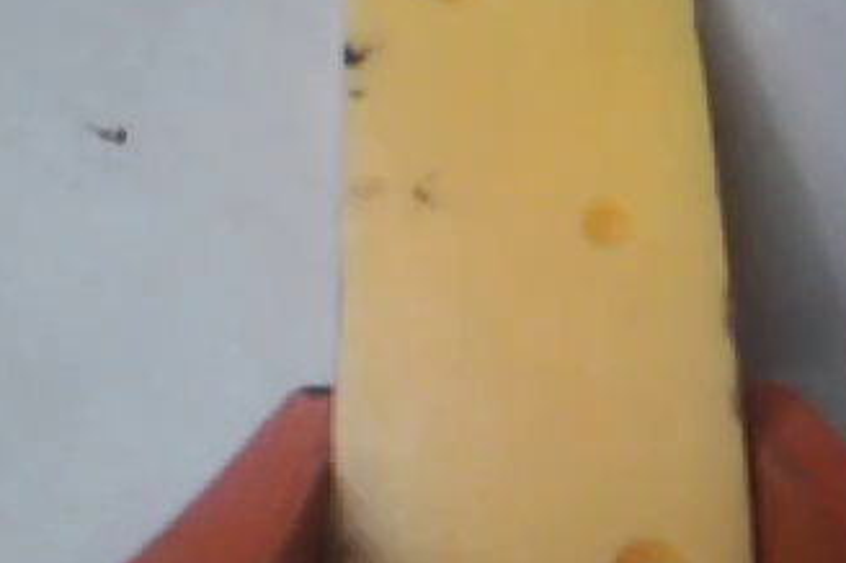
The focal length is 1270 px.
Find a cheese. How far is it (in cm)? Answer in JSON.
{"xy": [540, 450], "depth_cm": 9.9}
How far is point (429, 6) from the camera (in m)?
0.113
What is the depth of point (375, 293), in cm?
10.4
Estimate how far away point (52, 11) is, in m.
0.133
